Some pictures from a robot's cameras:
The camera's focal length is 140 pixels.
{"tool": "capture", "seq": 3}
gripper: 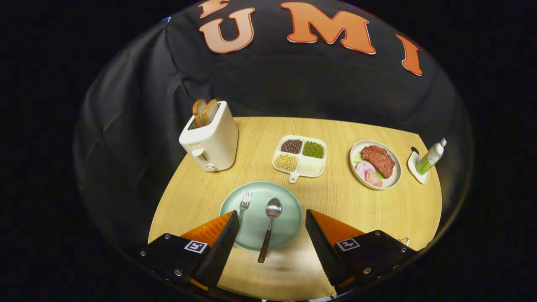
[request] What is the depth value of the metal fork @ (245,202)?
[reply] About 337 mm
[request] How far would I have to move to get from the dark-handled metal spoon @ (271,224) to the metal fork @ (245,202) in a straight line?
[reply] About 96 mm
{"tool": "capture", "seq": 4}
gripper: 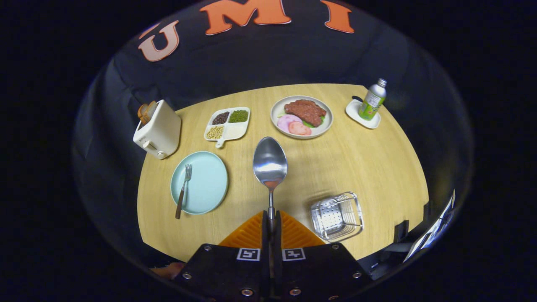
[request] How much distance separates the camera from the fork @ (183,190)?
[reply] About 319 mm
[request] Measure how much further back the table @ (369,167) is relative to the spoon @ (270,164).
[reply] About 149 mm
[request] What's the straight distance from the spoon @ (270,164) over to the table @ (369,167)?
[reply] About 311 mm
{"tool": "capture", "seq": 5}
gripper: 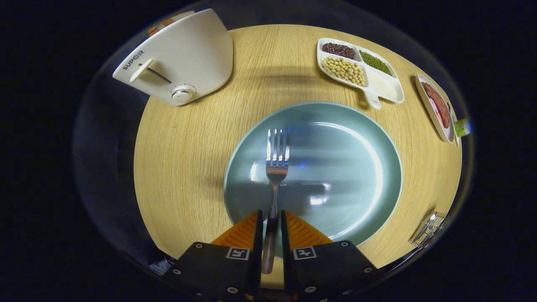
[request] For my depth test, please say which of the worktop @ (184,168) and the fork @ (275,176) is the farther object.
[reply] The worktop
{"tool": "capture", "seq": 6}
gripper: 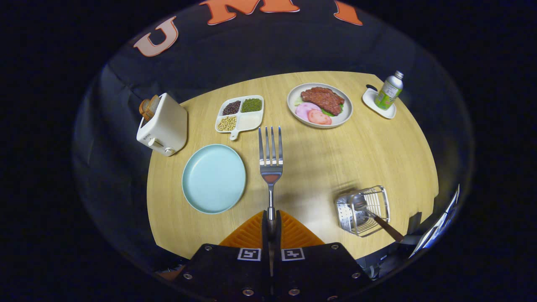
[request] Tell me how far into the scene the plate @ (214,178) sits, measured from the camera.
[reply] About 345 mm
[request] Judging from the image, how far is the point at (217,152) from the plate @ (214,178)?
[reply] About 84 mm
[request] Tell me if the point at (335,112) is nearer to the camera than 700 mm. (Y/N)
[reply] Y
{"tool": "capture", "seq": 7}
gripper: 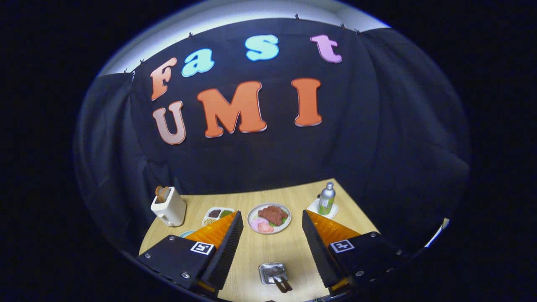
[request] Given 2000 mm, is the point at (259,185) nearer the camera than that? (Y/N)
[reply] Y
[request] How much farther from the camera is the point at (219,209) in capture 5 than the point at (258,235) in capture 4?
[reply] 81 mm
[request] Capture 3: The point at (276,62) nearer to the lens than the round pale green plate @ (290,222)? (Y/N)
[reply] N
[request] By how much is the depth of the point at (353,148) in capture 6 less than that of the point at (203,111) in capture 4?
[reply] 226 mm
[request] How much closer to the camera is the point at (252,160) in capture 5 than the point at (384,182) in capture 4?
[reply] 130 mm
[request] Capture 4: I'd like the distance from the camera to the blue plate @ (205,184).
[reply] About 348 mm
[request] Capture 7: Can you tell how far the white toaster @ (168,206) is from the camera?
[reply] About 467 mm
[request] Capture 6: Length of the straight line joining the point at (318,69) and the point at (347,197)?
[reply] About 649 mm
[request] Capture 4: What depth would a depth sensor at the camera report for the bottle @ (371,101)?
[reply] About 305 mm
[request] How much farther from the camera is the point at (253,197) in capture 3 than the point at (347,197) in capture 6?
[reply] 111 mm
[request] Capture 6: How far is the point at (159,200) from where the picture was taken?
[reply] About 351 mm
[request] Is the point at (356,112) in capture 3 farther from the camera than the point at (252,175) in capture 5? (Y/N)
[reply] Y
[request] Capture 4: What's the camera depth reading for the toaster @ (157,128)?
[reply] About 321 mm
